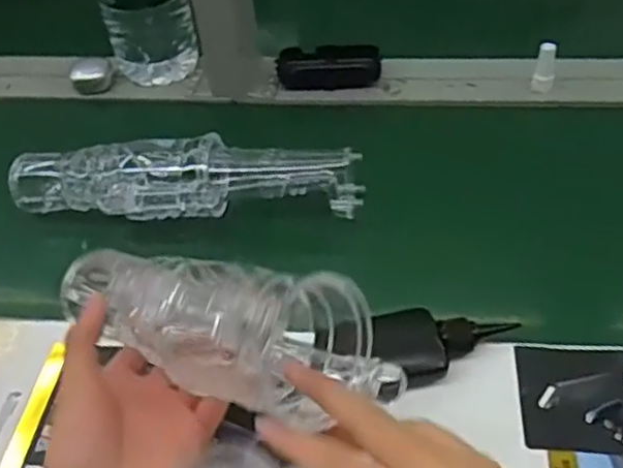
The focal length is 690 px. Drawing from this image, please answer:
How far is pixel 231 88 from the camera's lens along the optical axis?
0.72 m

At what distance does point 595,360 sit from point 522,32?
0.60 meters

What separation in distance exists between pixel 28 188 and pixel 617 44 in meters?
0.74

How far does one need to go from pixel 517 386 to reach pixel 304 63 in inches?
16.60

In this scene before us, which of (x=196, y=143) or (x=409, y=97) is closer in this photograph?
(x=196, y=143)

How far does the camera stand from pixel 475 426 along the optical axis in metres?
0.44

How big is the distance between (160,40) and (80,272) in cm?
42.1

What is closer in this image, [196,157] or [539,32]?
[196,157]

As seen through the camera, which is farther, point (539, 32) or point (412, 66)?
point (539, 32)

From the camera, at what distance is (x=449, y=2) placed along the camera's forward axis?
3.102 ft

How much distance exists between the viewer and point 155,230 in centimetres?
65.4

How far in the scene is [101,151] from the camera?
58.6 centimetres

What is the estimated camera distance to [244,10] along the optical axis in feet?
2.29

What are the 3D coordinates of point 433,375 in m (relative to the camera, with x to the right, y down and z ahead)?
(0.081, 0.095, 0.458)

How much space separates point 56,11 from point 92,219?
60.8 centimetres

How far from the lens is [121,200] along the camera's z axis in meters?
0.56

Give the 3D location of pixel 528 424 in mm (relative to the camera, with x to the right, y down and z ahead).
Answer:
(140, 123, 442)

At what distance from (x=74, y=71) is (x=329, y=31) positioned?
0.40 metres

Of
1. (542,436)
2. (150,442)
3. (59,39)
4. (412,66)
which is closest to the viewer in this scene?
(150,442)

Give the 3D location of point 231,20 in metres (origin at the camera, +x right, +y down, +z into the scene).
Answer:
(-0.078, -0.210, 0.675)

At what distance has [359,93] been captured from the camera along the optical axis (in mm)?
717

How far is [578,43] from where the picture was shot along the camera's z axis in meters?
0.92

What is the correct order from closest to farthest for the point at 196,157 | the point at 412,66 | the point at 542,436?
1. the point at 542,436
2. the point at 196,157
3. the point at 412,66
